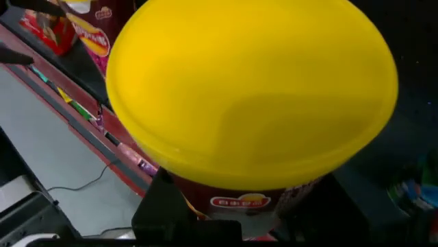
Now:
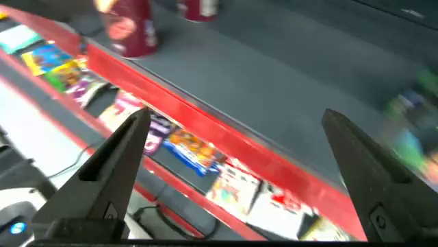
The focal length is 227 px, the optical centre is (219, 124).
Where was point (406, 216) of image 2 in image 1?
on the gripper
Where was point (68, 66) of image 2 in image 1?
hidden
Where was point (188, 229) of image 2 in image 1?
out of view
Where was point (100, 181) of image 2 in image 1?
on the gripper
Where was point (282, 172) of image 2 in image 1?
out of view
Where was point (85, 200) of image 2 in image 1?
on the gripper
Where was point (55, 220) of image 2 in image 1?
on the gripper
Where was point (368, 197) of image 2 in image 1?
on the gripper
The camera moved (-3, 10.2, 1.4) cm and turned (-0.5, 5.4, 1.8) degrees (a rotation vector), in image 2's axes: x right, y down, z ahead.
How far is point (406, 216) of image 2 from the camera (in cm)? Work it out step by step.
Same point in image 1: it moves with the camera, so can't triangulate
Estimated depth ~ 6.8 cm
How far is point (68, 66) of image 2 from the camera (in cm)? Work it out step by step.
Same point in image 1: hidden, so can't triangulate
Estimated depth ~ 83.4 cm
